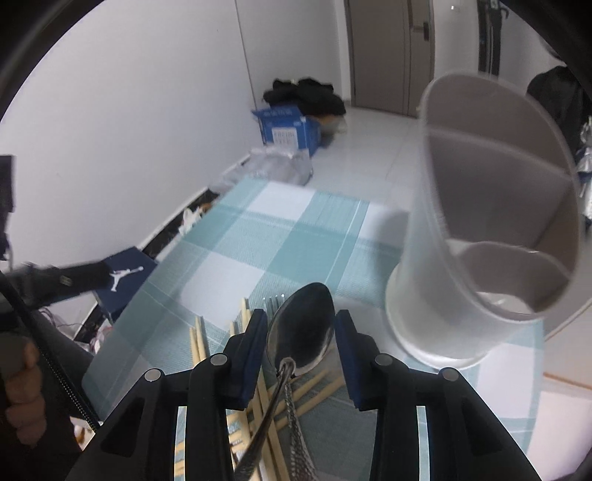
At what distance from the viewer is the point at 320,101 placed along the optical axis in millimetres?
1005

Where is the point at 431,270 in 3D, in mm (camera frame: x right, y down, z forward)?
(54, 6, 84)

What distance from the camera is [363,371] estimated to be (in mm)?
72

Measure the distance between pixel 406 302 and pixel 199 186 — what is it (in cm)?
108.3

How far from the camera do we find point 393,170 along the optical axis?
1.089 metres

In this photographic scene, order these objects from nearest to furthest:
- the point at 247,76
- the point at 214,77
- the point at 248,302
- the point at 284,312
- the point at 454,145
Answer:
the point at 454,145 < the point at 284,312 < the point at 248,302 < the point at 214,77 < the point at 247,76

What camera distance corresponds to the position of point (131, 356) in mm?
162

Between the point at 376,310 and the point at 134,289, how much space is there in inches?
25.27

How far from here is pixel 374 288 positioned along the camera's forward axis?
191 mm

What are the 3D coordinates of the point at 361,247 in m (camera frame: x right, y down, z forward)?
(0.059, -0.009, 0.220)

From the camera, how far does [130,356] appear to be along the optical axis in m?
0.162

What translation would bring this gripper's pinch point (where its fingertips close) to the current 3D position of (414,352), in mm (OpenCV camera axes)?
(76, 29, 4)

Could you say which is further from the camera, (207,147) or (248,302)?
(207,147)

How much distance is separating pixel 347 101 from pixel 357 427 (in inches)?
104.10

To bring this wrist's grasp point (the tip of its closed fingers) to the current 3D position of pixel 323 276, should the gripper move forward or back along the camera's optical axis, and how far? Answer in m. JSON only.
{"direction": "forward", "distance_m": 0.075}

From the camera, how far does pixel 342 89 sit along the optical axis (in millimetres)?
1934

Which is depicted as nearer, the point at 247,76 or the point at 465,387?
the point at 465,387

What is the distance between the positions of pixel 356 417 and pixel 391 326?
7.3cm

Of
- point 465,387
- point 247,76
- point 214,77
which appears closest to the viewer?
point 465,387

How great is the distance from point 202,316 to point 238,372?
0.135m

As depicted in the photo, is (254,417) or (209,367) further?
(254,417)

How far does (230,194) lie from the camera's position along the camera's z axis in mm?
300

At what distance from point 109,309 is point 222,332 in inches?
20.44

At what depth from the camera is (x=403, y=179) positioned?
1031 mm

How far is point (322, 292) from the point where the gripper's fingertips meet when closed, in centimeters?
1.9

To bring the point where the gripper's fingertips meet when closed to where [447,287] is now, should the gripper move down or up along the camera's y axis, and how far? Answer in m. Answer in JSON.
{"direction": "up", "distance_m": 0.025}

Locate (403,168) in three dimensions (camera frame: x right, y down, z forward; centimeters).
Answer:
(56.0, -48.9, 110.4)
